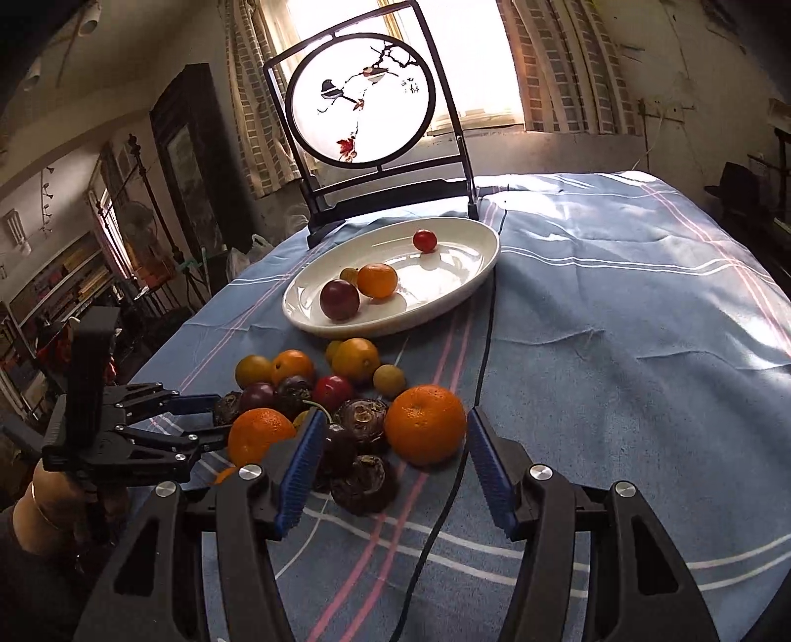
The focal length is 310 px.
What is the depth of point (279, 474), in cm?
7.5
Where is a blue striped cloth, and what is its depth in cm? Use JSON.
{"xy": [618, 346], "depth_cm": 16.5}
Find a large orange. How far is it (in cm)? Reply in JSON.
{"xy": [425, 425], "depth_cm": 15.0}
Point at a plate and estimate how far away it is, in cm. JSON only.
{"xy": [396, 321], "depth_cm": 23.7}
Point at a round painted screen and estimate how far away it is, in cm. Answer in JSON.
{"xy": [361, 99], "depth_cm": 45.0}
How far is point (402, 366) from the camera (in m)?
0.243
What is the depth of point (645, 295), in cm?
21.3
